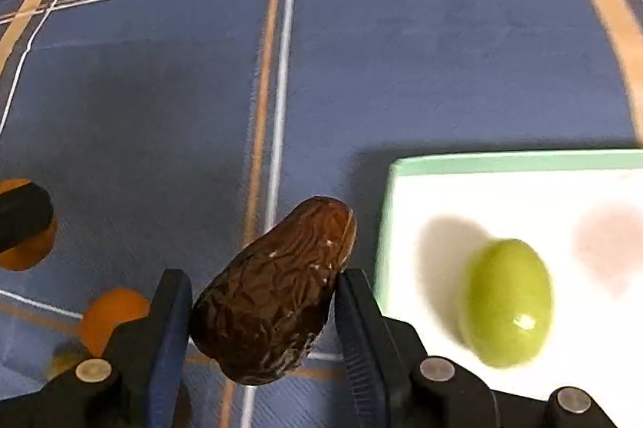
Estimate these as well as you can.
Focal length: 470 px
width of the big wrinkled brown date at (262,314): 0.028 meters.
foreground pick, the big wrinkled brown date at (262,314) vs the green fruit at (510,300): The big wrinkled brown date.
